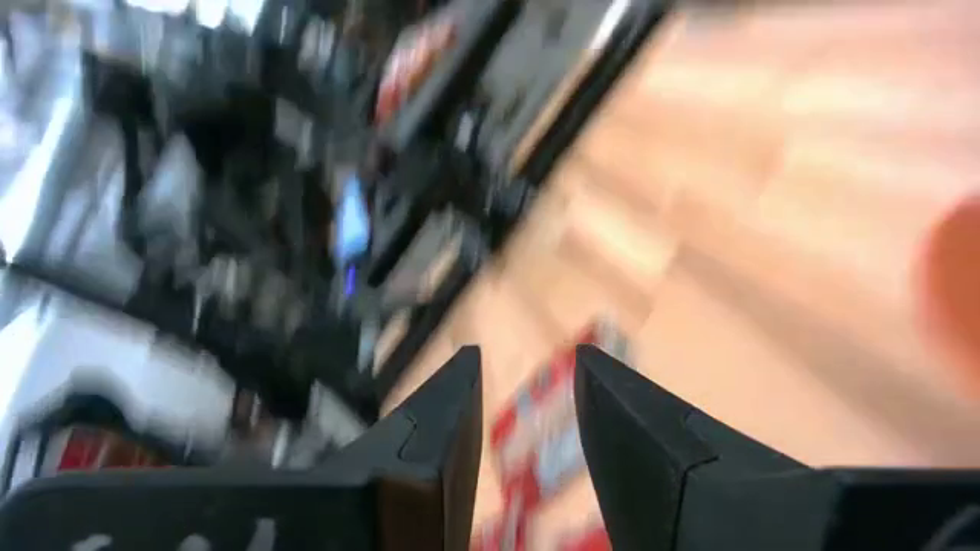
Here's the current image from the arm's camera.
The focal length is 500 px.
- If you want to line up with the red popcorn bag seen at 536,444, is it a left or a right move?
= right
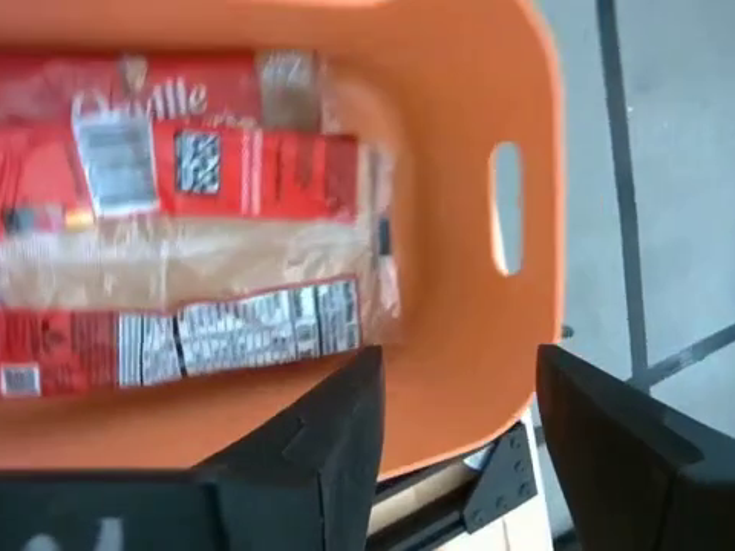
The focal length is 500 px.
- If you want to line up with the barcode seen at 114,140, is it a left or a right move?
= left
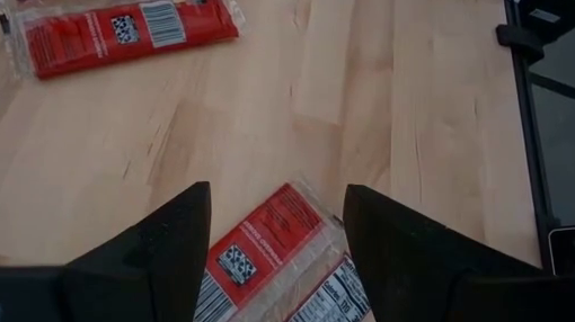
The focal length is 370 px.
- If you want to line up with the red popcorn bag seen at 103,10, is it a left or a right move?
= left
